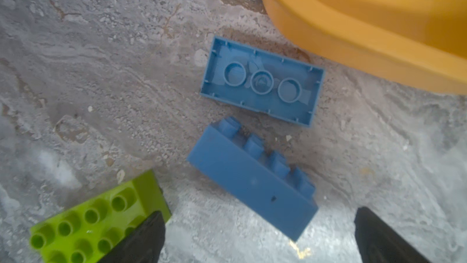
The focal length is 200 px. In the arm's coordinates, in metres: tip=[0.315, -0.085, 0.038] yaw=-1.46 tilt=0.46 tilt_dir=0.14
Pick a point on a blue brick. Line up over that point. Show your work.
Blue brick: pixel (275, 189)
Spot straight below the gripper: (258, 221)
Error right in the image ≈ 0.008 m
Error up in the image ≈ 0.015 m
Image right, in the arm's axes = (cos(yaw), sin(yaw)) = (cos(-1.46), sin(-1.46)) = (0.111, -0.994)
Image up, in the arm's axes = (-sin(yaw), cos(yaw)) = (0.994, 0.111)
Move = error right × image right + error up × image up = 0.008 × (0.111, -0.994) + 0.015 × (0.994, 0.111) = (0.016, -0.006) m
Target = tip + move = (0.315, -0.085) + (0.016, -0.006) = (0.331, -0.091) m
Distance to move = √(0.016² + (-0.006)²) = 0.017 m
Lined up before moving (within 0.02 m)? 0.017 < 0.02, so yes
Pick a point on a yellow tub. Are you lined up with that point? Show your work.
Yellow tub: pixel (420, 5)
Spot straight below the gripper: (258, 221)
Error right in the image ≈ 0.095 m
Error up in the image ≈ 0.106 m
Image right, in the arm's axes = (cos(yaw), sin(yaw)) = (cos(-1.46), sin(-1.46)) = (0.111, -0.994)
Image up, in the arm's axes = (-sin(yaw), cos(yaw)) = (0.994, 0.111)
Move = error right × image right + error up × image up = 0.095 × (0.111, -0.994) + 0.106 × (0.994, 0.111) = (0.116, -0.083) m
Target = tip + move = (0.315, -0.085) + (0.116, -0.083) = (0.431, -0.168) m
Distance to move = √(0.116² + (-0.083)²) = 0.143 m
Lined up (within 0.02 m)? 0.143 ≥ 0.02, so no
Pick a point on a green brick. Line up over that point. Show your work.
Green brick: pixel (73, 238)
Spot straight below the gripper: (258, 221)
Error right in the image ≈ -0.100 m
Error up in the image ≈ -0.015 m
Image right, in the arm's axes = (cos(yaw), sin(yaw)) = (cos(-1.46), sin(-1.46)) = (0.111, -0.994)
Image up, in the arm's axes = (-sin(yaw), cos(yaw)) = (0.994, 0.111)
Move = error right × image right + error up × image up = -0.100 × (0.111, -0.994) + (-0.015) × (0.994, 0.111) = (-0.026, 0.098) m
Target = tip + move = (0.315, -0.085) + (-0.026, 0.098) = (0.289, 0.013) m
Distance to move = √((-0.026)² + 0.098²) = 0.101 m
Lined up before moving (within 0.02 m)? 0.101 ≥ 0.02, so no
